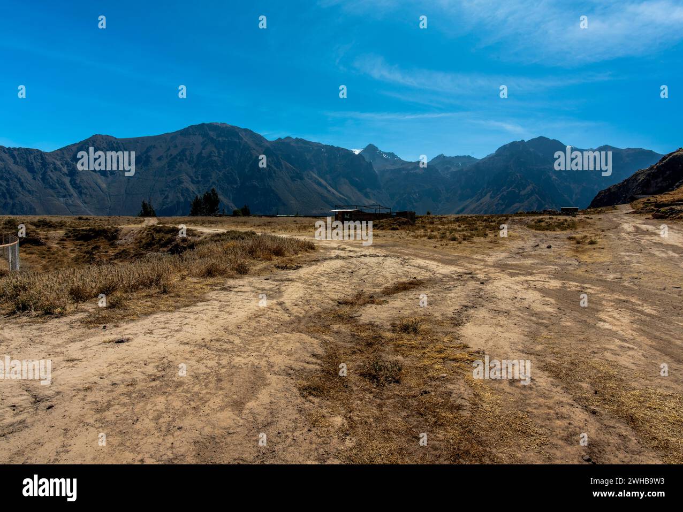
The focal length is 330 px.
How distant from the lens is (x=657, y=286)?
12.4 m

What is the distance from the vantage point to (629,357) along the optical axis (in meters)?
6.44

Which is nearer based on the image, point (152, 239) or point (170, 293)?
point (170, 293)

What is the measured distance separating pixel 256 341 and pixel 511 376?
16.5 ft

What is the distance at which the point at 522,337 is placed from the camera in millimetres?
7594

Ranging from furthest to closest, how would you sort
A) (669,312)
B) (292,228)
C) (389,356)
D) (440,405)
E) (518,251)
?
(292,228)
(518,251)
(669,312)
(389,356)
(440,405)

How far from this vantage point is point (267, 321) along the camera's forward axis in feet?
27.8

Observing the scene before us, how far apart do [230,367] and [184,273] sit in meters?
7.34

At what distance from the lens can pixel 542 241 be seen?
2771 centimetres

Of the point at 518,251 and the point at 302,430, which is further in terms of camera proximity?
the point at 518,251

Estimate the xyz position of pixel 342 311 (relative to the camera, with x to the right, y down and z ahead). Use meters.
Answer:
(0.04, 1.62, 9.74)

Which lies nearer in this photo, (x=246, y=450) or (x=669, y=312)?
(x=246, y=450)

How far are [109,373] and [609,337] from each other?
32.8 ft

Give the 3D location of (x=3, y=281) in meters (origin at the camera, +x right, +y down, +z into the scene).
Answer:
(-9.48, 0.71, 9.40)

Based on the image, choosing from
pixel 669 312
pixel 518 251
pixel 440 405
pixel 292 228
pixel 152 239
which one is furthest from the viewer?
pixel 292 228

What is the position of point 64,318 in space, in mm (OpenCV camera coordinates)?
(-6320, 1420, 7642)

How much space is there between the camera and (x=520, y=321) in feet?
28.3

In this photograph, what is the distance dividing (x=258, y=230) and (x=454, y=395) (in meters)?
38.2

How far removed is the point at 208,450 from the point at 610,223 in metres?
47.2

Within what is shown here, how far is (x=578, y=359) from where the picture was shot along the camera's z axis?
251 inches

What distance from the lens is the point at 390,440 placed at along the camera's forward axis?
13.9 ft

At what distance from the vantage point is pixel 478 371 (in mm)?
5976

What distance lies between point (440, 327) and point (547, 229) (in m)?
34.3
